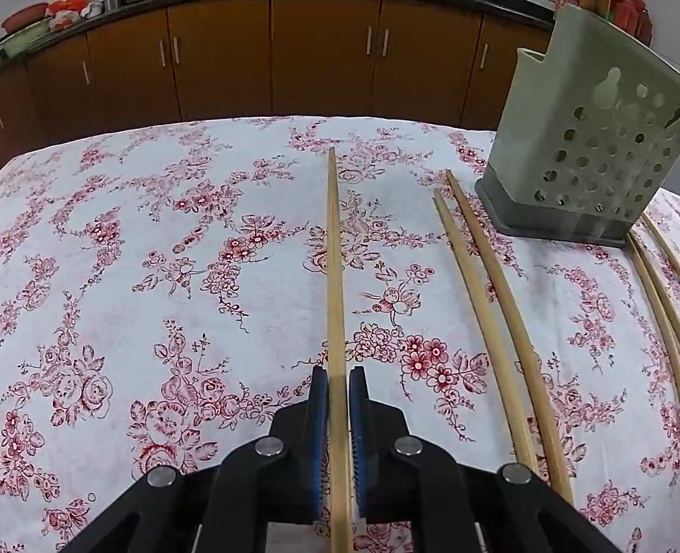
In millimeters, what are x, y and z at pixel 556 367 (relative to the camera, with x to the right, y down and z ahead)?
(102, 42, 138)

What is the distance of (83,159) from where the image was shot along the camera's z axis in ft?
0.787

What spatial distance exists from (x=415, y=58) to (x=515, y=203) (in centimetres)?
119.8

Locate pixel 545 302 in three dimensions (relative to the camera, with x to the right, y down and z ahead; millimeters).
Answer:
(110, 13, 164)

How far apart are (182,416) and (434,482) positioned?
0.316 feet

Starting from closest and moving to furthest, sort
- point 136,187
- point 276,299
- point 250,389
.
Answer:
point 250,389 → point 276,299 → point 136,187

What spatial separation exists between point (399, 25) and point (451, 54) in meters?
0.224

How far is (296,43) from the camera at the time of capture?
1038 mm

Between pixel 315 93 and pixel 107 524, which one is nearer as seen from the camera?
pixel 107 524

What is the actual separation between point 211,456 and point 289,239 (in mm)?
114

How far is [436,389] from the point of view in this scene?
5.12 inches

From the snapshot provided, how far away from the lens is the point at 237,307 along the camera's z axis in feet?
0.494

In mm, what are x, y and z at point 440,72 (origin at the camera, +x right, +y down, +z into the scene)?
(379, -778, 1130)

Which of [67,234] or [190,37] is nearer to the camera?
[67,234]

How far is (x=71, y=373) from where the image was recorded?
118 mm

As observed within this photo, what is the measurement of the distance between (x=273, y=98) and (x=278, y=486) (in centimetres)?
137.5

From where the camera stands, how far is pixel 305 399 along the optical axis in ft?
0.411

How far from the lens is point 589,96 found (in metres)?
0.125

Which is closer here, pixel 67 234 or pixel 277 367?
pixel 277 367

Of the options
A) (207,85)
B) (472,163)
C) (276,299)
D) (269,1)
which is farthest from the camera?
(207,85)

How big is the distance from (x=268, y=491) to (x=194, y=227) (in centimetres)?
15.7

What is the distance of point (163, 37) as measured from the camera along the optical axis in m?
0.942

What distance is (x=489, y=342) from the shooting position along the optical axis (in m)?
0.145
